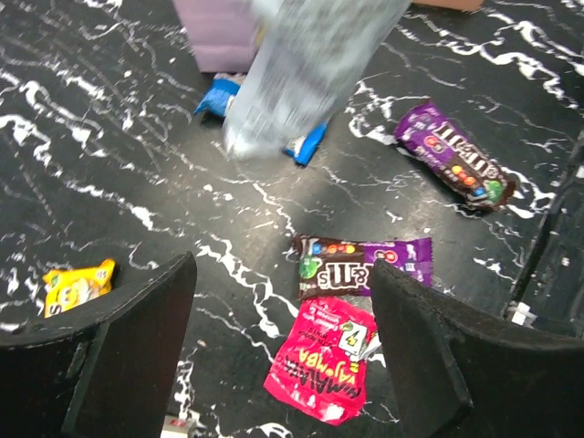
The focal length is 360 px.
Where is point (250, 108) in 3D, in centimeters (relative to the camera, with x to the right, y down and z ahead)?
(-1.2, -3.9, 12.3)

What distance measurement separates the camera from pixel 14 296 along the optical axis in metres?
0.333

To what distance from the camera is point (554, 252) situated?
0.347 meters

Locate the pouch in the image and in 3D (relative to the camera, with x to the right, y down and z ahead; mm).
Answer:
[307, 68], at (6, -44, 103)

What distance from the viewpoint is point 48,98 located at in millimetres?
369

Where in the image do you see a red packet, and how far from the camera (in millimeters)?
[321, 361], 316 millimeters

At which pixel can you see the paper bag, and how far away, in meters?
[219,31], 0.307 meters

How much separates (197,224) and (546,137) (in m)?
0.366

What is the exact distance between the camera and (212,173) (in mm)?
356

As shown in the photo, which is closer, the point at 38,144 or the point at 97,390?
the point at 97,390

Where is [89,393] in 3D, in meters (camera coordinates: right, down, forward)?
(-0.039, 0.034, 0.070)

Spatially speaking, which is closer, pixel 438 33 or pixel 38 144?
pixel 38 144

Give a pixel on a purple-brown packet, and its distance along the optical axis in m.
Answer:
(364, 265), 0.319 m

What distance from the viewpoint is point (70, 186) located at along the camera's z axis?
35.2 cm

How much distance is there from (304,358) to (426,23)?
1.220 feet

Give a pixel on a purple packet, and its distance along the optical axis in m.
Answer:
(455, 163), 0.334 m

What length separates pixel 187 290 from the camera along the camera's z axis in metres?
0.138

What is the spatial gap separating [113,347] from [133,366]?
1.4cm

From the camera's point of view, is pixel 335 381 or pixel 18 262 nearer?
pixel 335 381

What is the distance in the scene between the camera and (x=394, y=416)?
0.319 m

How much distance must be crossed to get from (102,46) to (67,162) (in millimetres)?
132

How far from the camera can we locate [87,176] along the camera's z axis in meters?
0.354
